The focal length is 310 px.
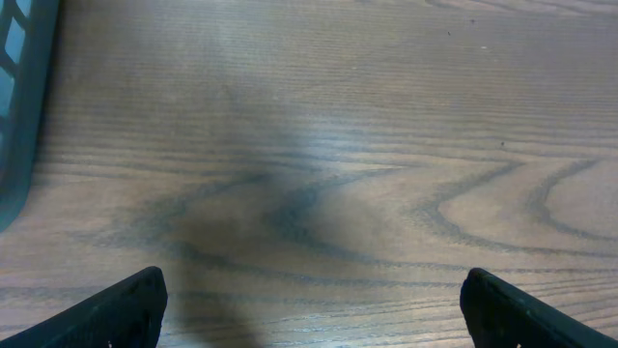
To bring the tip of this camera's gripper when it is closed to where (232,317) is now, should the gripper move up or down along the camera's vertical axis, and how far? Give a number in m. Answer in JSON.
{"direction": "down", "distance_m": 0.054}

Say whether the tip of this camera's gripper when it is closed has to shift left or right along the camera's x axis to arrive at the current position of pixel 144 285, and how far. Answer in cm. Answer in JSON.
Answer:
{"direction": "left", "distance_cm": 4.7}

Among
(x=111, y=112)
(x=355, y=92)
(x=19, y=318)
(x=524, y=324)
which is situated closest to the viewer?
(x=524, y=324)

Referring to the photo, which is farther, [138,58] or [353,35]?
[353,35]

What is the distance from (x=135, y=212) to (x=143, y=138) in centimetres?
5.4

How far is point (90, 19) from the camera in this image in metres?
0.251

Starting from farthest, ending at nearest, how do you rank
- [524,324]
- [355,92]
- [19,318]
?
[355,92] → [19,318] → [524,324]

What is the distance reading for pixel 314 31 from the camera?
28.5 centimetres

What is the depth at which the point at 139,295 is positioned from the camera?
8.5 centimetres

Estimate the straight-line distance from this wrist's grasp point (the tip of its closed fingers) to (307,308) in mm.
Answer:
118

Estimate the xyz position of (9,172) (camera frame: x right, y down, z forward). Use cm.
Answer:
(-17.2, -0.1, 17.7)

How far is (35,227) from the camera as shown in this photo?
19.1 centimetres

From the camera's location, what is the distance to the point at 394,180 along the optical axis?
0.244 metres

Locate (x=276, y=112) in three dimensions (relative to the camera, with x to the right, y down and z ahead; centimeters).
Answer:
(-2.8, -4.9, 24.8)

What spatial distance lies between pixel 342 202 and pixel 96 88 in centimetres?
20.1

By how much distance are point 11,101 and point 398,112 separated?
0.261m

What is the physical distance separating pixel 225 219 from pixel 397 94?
179mm

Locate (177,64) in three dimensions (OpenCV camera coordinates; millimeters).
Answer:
(-107, -88, 249)

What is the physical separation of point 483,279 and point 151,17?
30.0 centimetres

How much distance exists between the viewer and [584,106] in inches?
12.10

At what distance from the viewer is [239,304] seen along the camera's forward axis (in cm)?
19.5

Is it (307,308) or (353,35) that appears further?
(353,35)

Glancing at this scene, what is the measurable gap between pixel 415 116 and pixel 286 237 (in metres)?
0.152

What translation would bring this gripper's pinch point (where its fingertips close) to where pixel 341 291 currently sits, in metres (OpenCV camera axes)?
(0.021, 0.044, 0.113)

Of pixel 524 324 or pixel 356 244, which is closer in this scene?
pixel 524 324

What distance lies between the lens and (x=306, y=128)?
9.76 inches

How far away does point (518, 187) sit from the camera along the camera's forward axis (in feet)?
0.857
